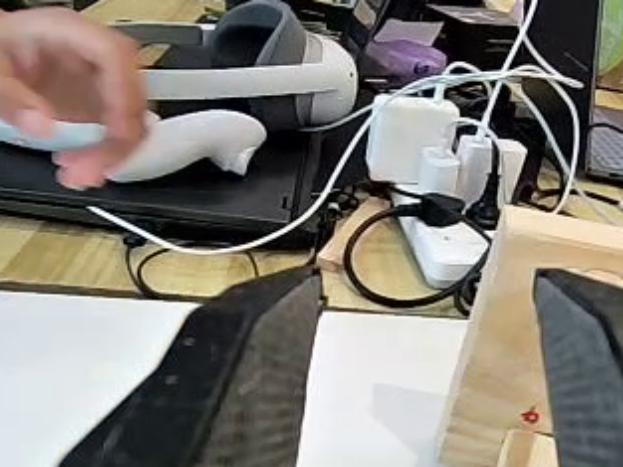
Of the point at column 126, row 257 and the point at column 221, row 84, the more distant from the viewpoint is the point at column 221, row 84.
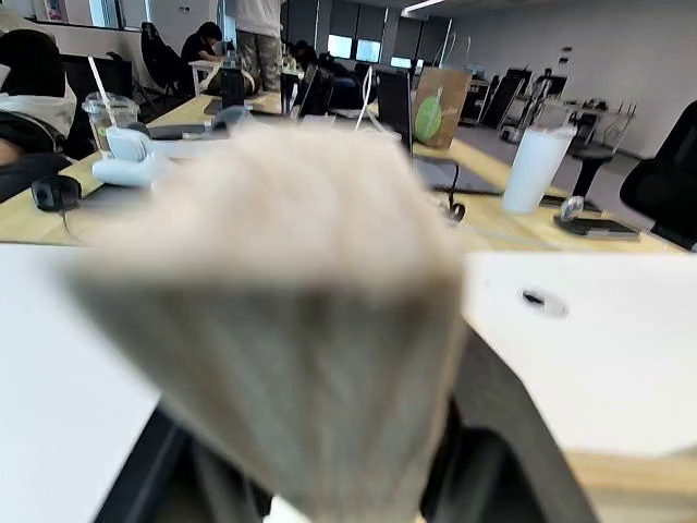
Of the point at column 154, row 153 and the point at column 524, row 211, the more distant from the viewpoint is the point at column 524, row 211.
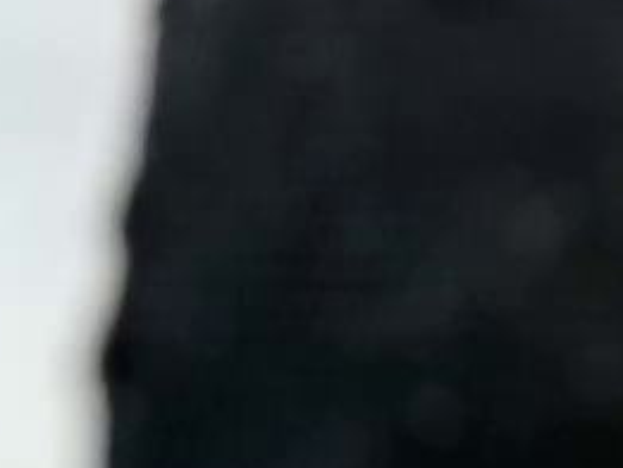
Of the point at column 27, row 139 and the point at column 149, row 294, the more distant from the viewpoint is the point at column 27, row 139.
